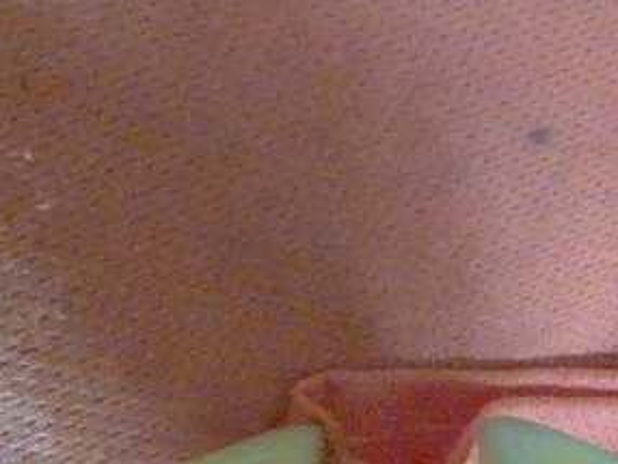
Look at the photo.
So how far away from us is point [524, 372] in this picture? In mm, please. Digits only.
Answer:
108
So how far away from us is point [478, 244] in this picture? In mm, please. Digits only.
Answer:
100
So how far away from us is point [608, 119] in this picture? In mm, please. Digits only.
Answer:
99
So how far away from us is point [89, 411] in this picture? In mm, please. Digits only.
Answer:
96
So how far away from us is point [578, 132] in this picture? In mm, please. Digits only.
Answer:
98
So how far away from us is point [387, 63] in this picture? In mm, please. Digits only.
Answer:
90
